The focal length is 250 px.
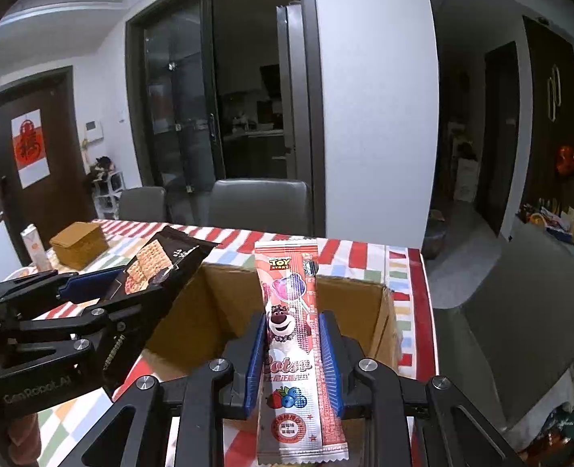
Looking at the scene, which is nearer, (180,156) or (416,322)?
(416,322)

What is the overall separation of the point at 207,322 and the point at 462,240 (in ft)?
7.81

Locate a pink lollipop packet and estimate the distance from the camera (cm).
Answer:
[295, 336], 10.7 cm

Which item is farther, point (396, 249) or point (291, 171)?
point (291, 171)

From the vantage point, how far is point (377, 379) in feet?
0.21

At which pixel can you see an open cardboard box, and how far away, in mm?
[374,316], 263 mm

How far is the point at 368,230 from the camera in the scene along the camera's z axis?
4.587 feet

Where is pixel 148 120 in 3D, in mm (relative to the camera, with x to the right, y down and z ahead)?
(-1138, -946, 1668)

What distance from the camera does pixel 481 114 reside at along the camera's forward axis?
2.21 metres

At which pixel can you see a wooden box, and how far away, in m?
(79,243), 0.581 m

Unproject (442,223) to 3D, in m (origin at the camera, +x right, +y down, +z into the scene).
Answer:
(1.219, -0.097, 1.687)

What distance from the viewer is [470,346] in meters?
0.52

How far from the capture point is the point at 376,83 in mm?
1004

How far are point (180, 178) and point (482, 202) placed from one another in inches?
132.29

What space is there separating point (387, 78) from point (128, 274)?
1286 mm

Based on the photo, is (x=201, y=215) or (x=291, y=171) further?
(x=201, y=215)

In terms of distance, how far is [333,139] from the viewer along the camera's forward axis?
122.5 centimetres

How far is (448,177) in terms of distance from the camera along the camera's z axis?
9.699 feet

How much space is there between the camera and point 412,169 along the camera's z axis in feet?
3.76

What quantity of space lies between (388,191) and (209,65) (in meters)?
1.36
